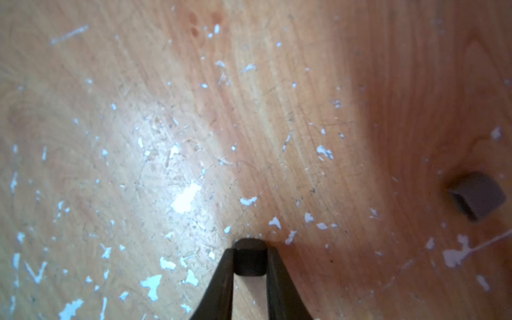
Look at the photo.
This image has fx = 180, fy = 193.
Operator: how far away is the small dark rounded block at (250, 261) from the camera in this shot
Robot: Approx. 9.2 cm
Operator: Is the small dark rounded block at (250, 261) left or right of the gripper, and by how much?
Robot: Left: 0.1 cm
